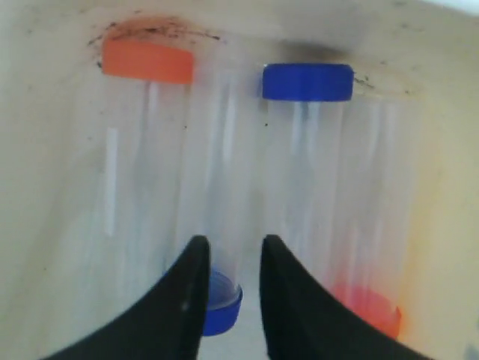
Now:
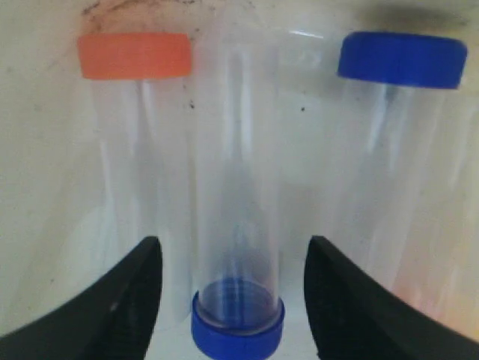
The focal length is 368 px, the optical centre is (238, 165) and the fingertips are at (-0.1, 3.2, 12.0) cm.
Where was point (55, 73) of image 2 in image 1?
[69, 85]
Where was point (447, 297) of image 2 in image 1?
[371, 282]
